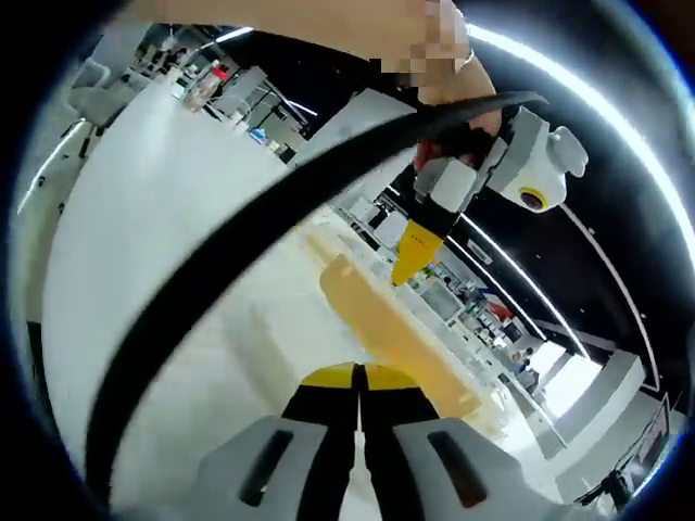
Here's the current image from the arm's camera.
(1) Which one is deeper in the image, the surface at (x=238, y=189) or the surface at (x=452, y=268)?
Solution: surface at (x=452, y=268)
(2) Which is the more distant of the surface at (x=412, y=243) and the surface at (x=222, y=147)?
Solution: surface at (x=222, y=147)
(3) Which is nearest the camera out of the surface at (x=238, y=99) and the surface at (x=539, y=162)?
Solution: surface at (x=539, y=162)
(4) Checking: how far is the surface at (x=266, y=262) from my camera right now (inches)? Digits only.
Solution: 9.4
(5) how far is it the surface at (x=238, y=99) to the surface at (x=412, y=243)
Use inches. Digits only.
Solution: 270.5
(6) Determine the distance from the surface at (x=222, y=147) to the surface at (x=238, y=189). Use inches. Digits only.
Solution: 11.4
